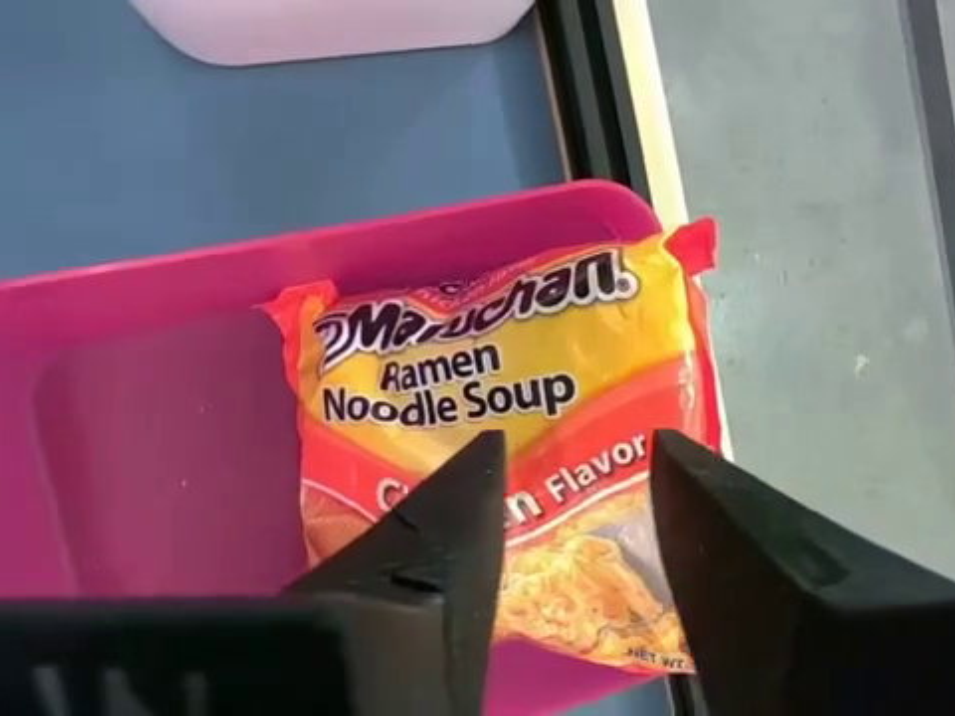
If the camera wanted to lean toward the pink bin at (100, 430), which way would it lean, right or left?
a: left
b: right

a

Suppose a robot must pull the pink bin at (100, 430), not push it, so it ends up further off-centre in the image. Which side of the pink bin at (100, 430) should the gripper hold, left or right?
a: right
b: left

b

